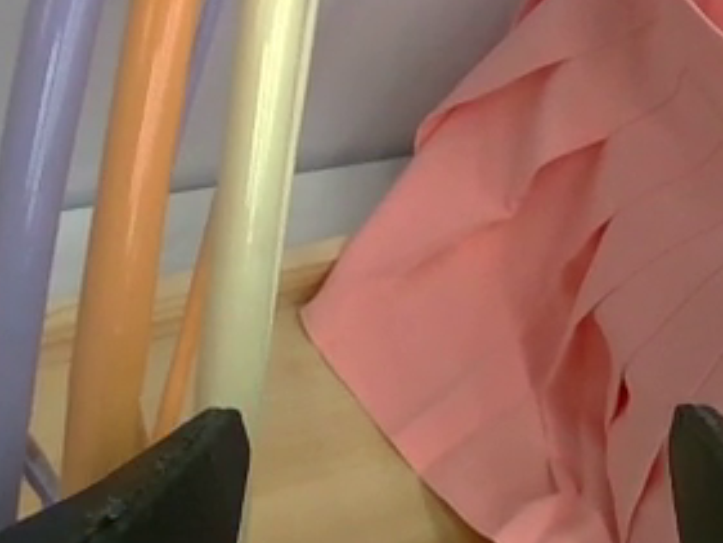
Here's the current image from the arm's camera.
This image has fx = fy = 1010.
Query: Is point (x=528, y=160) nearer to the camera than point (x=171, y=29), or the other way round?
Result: It looks like point (x=171, y=29) is nearer.
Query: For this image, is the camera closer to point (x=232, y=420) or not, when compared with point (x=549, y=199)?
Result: yes
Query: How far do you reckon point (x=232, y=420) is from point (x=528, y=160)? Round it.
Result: It comes to 47 cm.
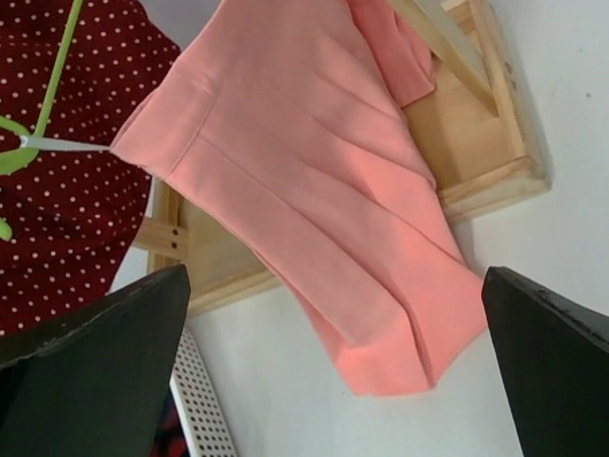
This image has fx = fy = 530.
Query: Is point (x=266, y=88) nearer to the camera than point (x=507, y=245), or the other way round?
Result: It looks like point (x=266, y=88) is nearer.
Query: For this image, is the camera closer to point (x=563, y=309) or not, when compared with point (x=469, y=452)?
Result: yes
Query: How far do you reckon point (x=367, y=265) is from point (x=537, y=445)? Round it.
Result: It comes to 36 cm.
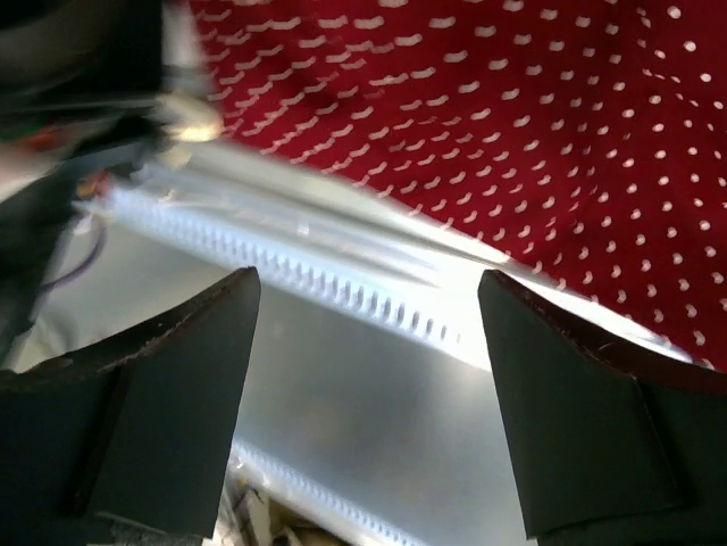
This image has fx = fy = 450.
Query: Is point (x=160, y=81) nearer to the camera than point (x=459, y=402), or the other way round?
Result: It looks like point (x=160, y=81) is nearer.
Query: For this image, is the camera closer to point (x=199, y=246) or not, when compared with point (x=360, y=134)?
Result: no
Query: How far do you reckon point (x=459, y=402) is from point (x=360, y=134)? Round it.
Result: It comes to 20 cm.
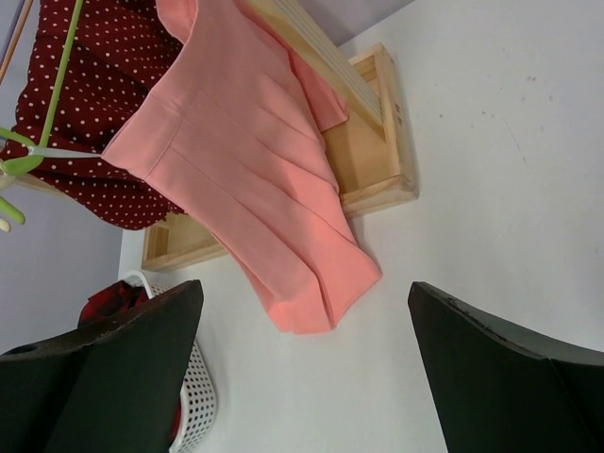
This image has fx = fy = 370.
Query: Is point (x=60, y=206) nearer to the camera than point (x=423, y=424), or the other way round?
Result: It looks like point (x=423, y=424) is nearer.
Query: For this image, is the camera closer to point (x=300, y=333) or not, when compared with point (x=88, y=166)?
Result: no
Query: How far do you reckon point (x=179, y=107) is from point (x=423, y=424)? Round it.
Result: It comes to 44 cm.
